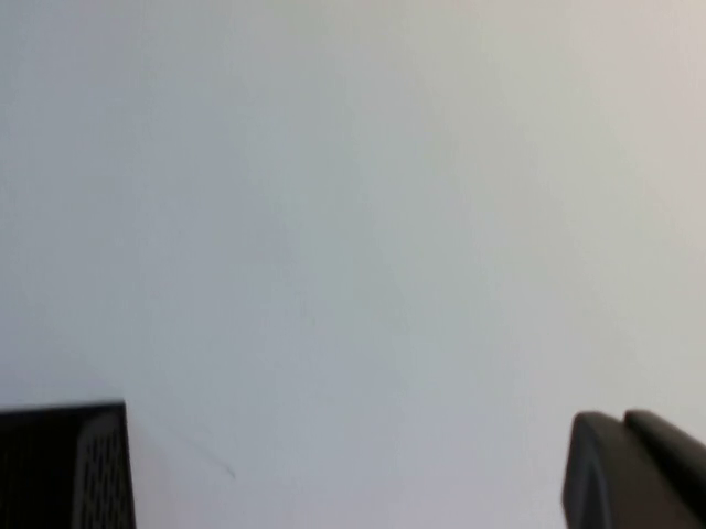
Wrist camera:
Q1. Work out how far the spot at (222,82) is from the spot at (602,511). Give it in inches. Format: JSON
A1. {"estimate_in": 11.0}

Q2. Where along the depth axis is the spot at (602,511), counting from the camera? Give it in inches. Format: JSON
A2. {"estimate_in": 3.6}

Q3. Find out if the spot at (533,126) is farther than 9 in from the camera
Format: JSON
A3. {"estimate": true}

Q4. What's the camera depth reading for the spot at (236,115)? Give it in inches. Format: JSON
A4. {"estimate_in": 12.7}

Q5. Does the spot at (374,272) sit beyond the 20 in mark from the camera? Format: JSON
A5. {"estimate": false}

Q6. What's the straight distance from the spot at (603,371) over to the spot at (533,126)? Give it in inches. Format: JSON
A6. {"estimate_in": 5.2}

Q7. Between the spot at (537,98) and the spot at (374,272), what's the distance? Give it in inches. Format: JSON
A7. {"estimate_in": 4.9}

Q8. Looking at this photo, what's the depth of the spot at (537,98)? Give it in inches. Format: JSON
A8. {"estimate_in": 13.6}

